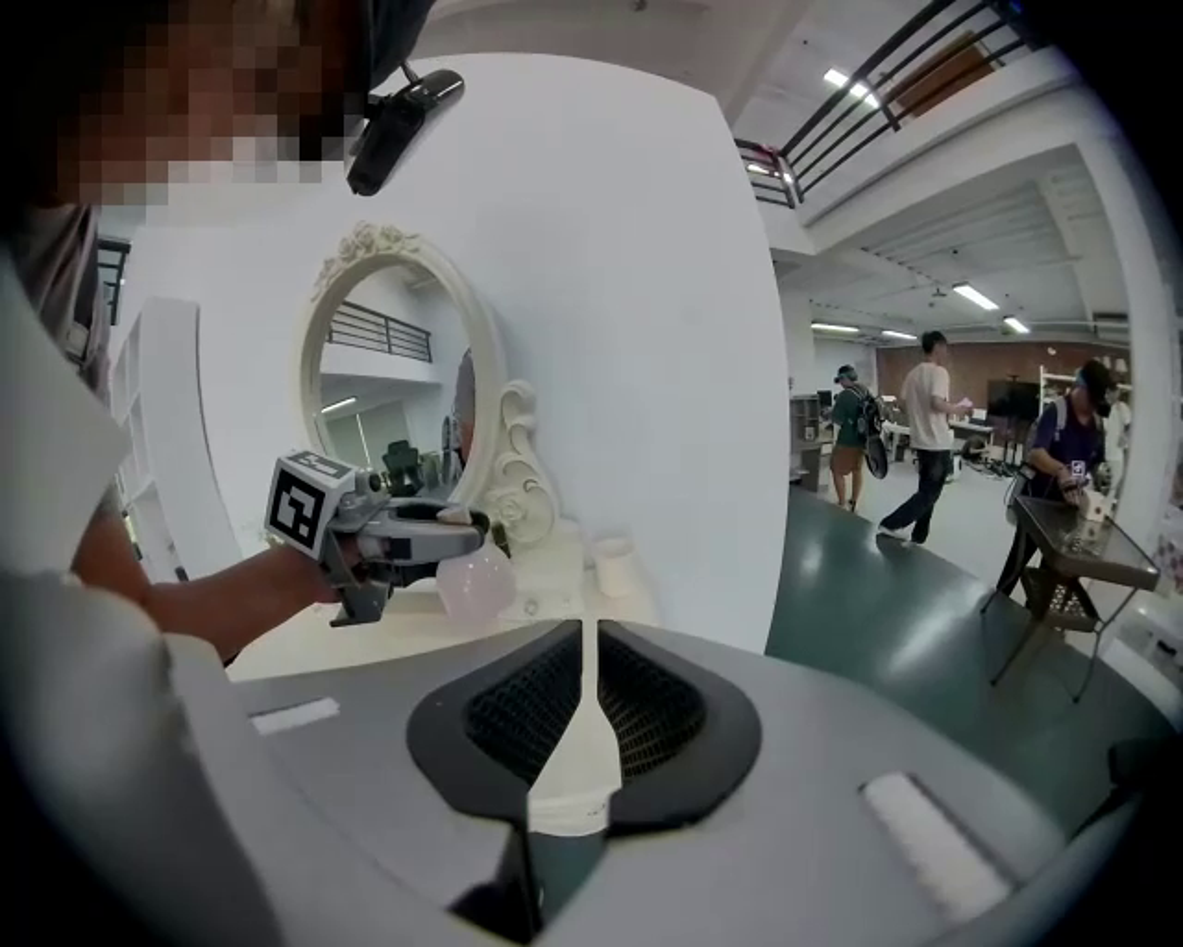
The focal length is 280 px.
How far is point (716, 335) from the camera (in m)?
0.51
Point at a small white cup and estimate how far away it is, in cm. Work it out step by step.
Pixel: (618, 566)
Edges: (595, 571), (638, 563)
Size in pixels = √((638 − 595)² + (571 − 563)²) = 44 px
Physical size ≈ 9.1 cm
Distance from the camera = focal length × physical size ÷ size in pixels = 280 × 9.1 ÷ 44 = 57.9 cm
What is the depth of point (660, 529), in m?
0.62
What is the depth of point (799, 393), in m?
3.17
